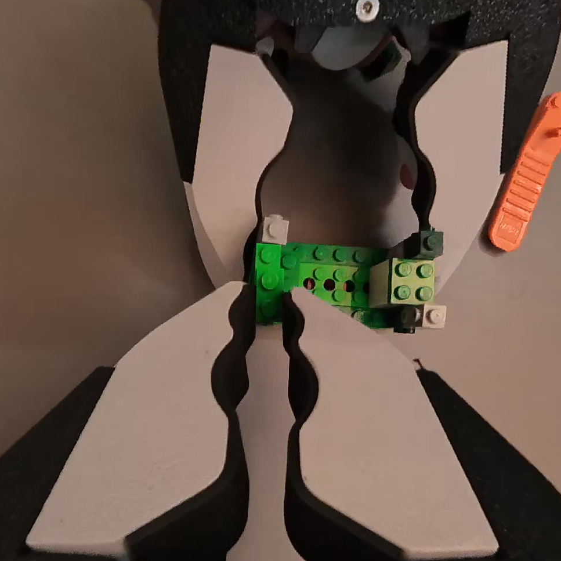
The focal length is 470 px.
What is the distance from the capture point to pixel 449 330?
8.19 inches

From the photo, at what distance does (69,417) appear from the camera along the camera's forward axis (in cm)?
7.9

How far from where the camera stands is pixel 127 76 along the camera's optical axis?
0.655ft

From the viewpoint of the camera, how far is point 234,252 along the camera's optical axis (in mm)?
167

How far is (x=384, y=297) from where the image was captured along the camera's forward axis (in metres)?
0.17

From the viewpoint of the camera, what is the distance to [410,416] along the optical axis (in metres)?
0.08

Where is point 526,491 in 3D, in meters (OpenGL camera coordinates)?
(0.037, -0.033, -0.069)

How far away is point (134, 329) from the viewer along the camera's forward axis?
18.8 centimetres

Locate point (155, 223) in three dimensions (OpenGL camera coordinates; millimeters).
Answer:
(-52, 22, -195)

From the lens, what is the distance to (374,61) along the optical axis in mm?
211

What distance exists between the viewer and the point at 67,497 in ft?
0.21

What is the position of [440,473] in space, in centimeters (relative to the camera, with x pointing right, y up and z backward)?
(2.5, -3.1, -7.1)
